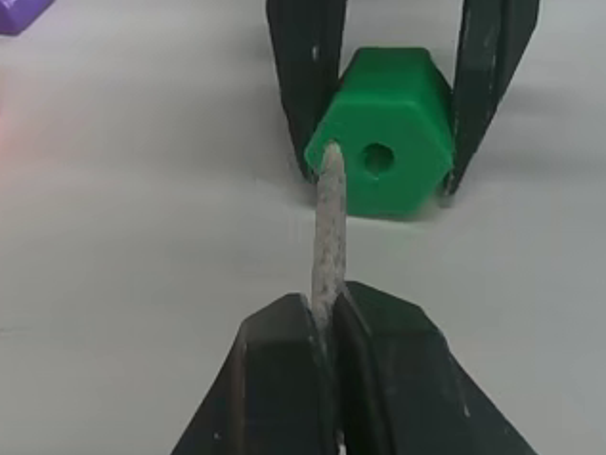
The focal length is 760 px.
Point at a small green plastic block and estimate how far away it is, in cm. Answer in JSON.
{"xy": [381, 129], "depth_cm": 16.3}
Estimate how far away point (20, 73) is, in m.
0.233
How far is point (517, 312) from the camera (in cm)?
15.3
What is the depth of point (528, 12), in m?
0.163
